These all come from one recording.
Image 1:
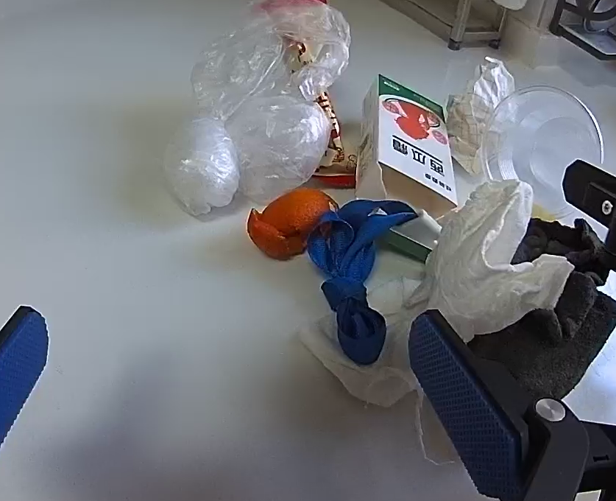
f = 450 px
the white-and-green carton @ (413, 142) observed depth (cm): 23.6
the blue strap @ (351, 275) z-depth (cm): 19.2
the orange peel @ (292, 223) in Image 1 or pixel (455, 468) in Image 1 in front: pixel (455, 468) in Image 1
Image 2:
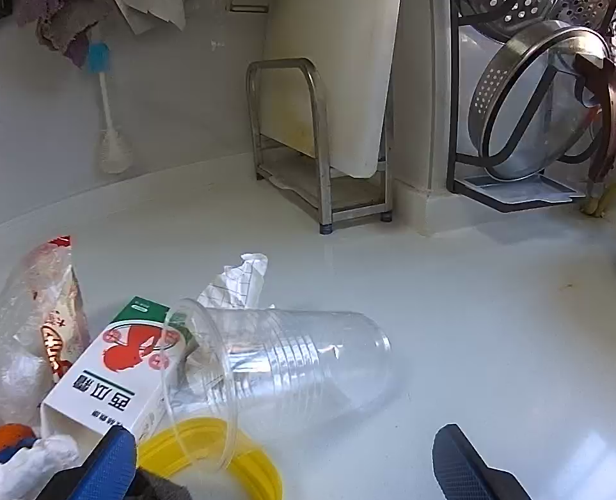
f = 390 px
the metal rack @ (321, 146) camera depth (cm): 34.3
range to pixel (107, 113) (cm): 44.5
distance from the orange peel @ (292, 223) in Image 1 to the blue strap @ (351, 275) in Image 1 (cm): 3.5
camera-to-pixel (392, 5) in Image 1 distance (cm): 47.5
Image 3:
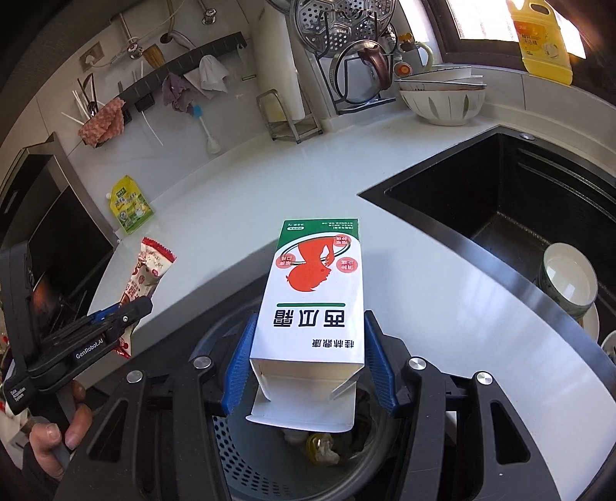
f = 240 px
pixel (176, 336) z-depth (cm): 28.4
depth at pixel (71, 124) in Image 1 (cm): 25.5
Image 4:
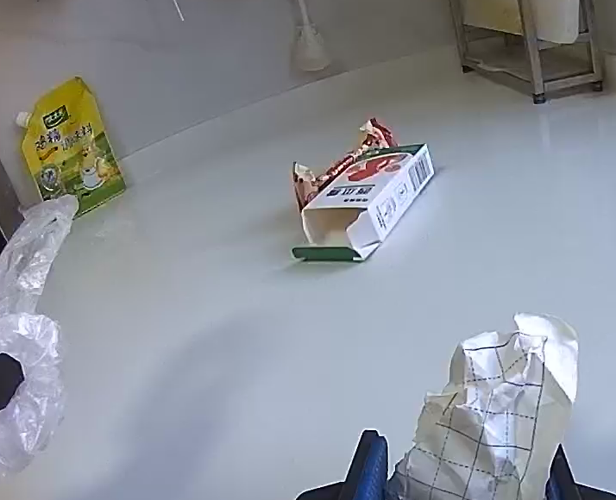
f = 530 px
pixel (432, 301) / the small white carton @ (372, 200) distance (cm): 8.7
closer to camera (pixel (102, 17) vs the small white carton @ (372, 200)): small white carton @ (372, 200)
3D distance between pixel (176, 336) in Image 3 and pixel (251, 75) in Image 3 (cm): 74.6
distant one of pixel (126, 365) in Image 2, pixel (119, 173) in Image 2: pixel (119, 173) in Image 2
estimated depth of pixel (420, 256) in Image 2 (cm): 34.2
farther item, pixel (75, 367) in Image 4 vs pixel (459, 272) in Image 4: pixel (75, 367) in Image 4
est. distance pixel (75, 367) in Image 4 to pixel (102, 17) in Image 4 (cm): 49.0
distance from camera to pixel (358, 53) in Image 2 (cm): 28.6
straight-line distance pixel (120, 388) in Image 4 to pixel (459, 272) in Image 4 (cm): 20.7
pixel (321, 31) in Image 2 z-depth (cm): 32.8
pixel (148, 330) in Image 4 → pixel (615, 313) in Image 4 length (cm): 28.1
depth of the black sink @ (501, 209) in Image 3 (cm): 40.4
